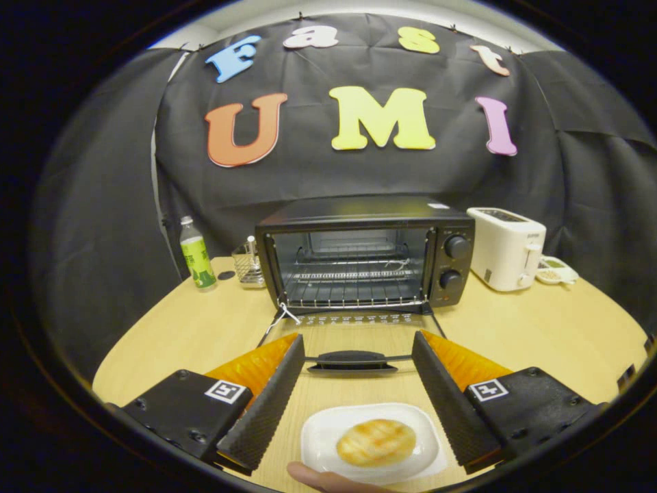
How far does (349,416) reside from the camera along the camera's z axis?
6.98 inches

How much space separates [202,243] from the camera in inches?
18.93

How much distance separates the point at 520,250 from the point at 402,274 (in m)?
0.25

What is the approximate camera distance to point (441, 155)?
0.61m

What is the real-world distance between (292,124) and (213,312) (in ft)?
2.18

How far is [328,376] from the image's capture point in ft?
0.83

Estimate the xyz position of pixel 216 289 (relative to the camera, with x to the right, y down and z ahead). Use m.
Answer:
(-0.287, 0.121, 0.510)

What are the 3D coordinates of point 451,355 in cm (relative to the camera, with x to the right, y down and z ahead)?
(6.5, 6.8, 9.5)

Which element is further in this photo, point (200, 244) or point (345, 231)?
point (200, 244)

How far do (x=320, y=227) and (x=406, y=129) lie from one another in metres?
0.58

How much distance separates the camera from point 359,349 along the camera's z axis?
0.29 meters

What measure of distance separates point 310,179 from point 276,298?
0.45m

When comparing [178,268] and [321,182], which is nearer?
[321,182]

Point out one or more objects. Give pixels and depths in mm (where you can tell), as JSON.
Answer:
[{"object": "white pop-up toaster", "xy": [507, 247], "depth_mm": 320}, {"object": "small wire basket", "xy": [248, 265]}, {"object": "wire rack", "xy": [353, 278]}, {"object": "white plate", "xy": [326, 439]}, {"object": "small white dish", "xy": [556, 271]}, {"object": "black toaster oven", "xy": [366, 249], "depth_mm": 559}]

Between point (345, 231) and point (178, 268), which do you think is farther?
point (178, 268)

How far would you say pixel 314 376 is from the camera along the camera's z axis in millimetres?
253

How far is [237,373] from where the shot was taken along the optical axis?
0.292ft

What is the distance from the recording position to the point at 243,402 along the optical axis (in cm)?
6.3
